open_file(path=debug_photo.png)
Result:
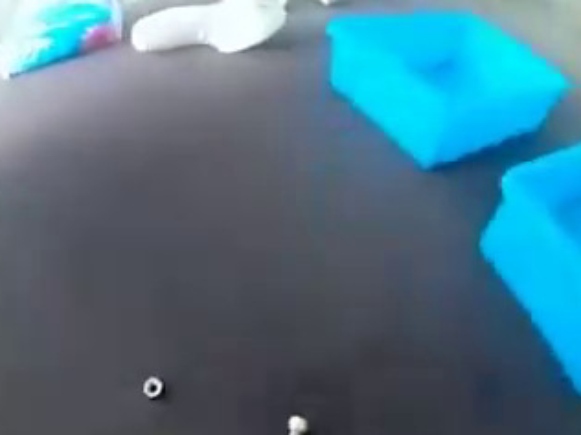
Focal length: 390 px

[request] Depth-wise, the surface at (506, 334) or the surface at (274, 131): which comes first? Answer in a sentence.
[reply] Of the surface at (506, 334) and the surface at (274, 131), the lower depth value goes to the surface at (506, 334).
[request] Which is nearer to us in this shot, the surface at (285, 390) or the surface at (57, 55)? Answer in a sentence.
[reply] Looking at the surface at (285, 390) and the surface at (57, 55), the camera sits closer to the surface at (285, 390).
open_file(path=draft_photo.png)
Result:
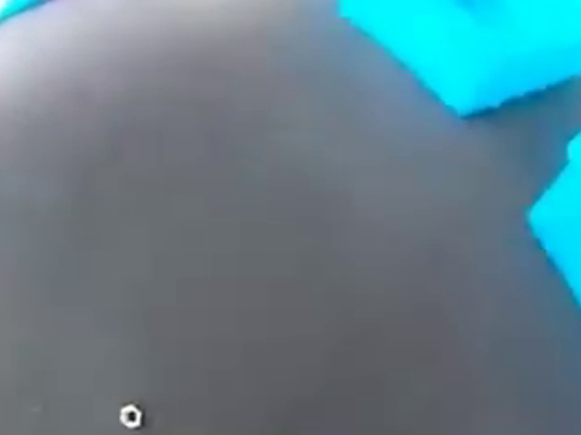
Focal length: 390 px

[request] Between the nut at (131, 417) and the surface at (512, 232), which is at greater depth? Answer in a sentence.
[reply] Of the nut at (131, 417) and the surface at (512, 232), the one farther from the camera is the surface at (512, 232).
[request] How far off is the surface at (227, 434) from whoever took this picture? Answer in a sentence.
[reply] The distance from the camera to the surface at (227, 434) is 4.5 inches.
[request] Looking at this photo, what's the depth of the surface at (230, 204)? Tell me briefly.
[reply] The surface at (230, 204) is at a depth of 6.1 inches.
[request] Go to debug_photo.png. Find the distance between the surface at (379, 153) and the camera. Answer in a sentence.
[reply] The distance between the lens and the surface at (379, 153) is 9.5 inches.
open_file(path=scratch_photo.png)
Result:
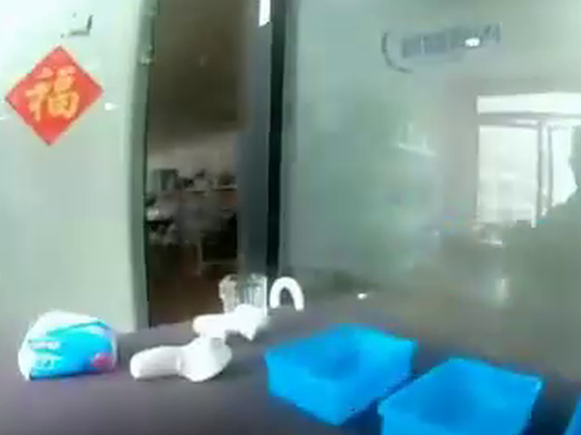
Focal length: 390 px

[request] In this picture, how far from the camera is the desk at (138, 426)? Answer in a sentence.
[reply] The range from the camera to the desk at (138, 426) is 13.2 inches.
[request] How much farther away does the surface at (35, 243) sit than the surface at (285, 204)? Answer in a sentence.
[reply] How much farther the surface at (35, 243) is than the surface at (285, 204) from the camera: 18.5 inches.
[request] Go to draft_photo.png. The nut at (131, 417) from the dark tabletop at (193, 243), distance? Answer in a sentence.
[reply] The Euclidean distance from the nut at (131, 417) to the dark tabletop at (193, 243) measures 2.7 inches.
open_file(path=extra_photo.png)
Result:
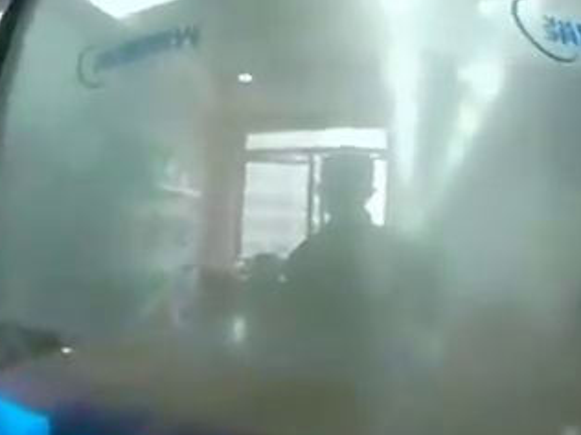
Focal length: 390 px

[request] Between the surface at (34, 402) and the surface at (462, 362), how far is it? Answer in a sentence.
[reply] distance from the surface at (462, 362) to the surface at (34, 402) is roughly 22.2 inches
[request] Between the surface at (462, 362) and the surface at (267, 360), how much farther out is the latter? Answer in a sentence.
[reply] Subtracting the depth of the surface at (462, 362) from that of the surface at (267, 360) gives 2.4 inches.
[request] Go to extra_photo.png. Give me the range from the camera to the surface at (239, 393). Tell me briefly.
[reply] The surface at (239, 393) is at a depth of 17.2 inches.
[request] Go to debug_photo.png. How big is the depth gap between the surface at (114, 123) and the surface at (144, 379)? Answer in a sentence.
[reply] Relative to the surface at (144, 379), the surface at (114, 123) is further back by 4.3 inches.
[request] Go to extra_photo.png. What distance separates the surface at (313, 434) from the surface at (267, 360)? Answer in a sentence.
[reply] The vector from the surface at (313, 434) to the surface at (267, 360) has a length of 4.2 inches.
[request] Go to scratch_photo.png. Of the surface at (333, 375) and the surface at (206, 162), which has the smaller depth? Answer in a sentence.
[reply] Of the surface at (333, 375) and the surface at (206, 162), the camera is closer to the surface at (333, 375).
